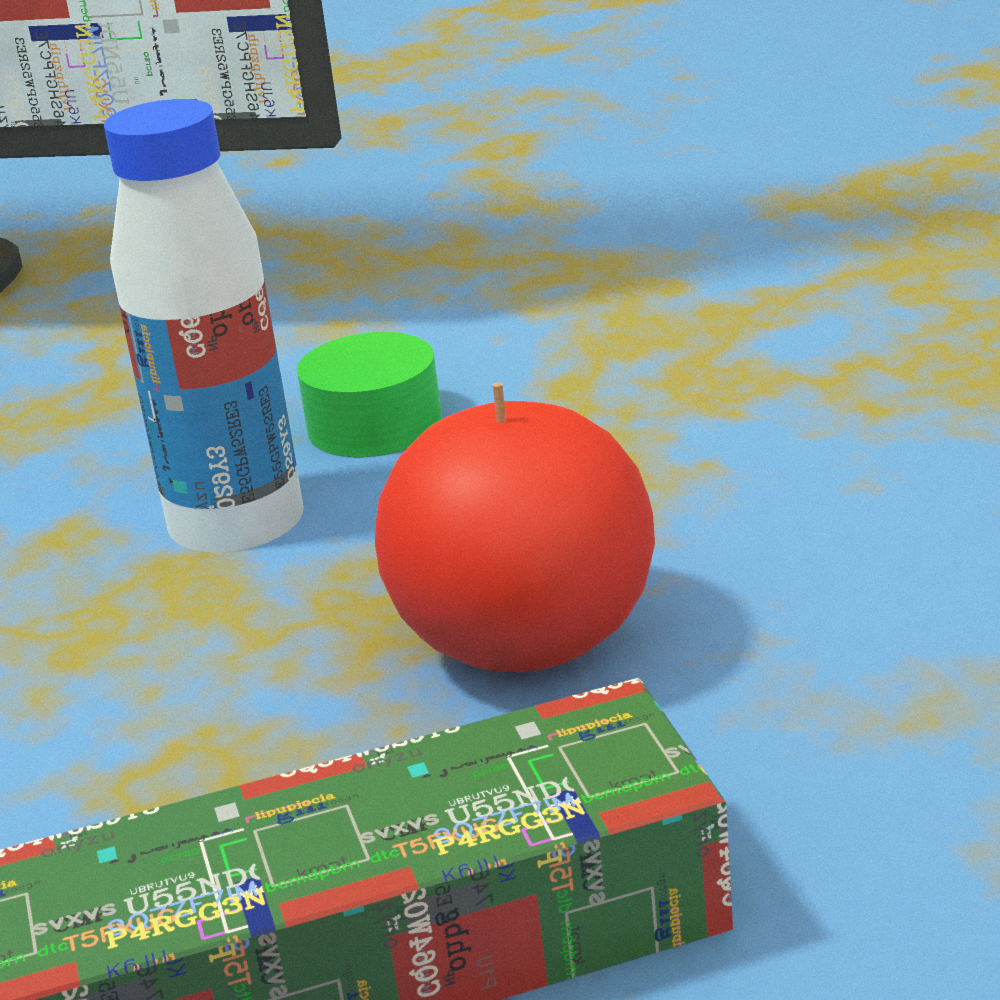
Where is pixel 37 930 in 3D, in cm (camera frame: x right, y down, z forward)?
(-9.1, 8.5, 38.6)

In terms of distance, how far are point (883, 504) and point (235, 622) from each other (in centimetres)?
18.9

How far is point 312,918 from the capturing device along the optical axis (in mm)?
381

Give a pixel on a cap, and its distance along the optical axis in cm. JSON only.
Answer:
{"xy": [369, 393], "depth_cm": 61.4}

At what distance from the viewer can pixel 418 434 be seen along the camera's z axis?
628 millimetres

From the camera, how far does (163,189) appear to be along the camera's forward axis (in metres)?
0.534

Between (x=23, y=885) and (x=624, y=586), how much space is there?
16.6cm

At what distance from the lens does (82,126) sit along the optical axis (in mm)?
682

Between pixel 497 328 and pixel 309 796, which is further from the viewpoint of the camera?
pixel 497 328

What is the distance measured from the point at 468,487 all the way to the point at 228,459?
11.6 centimetres

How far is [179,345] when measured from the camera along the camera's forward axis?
549 millimetres

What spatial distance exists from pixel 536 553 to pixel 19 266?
15.66 inches

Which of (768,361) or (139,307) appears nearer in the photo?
(139,307)

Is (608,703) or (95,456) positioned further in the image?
(95,456)

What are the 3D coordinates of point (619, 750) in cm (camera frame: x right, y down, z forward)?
(2.6, 5.4, 41.8)

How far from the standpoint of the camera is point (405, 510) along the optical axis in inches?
19.07

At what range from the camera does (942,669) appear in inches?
19.41

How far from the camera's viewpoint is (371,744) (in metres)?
0.490
